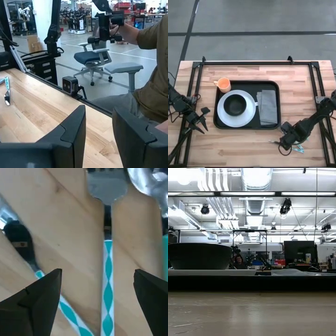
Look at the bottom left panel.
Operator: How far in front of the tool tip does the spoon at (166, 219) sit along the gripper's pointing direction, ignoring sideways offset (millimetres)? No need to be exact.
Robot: 20 mm
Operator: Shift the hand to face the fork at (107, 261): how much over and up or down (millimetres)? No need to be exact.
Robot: 7 mm to the right / 2 mm up
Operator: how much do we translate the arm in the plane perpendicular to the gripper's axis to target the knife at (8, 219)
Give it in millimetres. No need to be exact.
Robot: 76 mm to the left / 37 mm up
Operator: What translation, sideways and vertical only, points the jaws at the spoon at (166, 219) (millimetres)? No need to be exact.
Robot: 50 mm to the right / 39 mm up
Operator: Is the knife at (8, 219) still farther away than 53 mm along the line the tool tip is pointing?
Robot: no
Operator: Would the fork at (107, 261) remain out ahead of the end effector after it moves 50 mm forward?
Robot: no
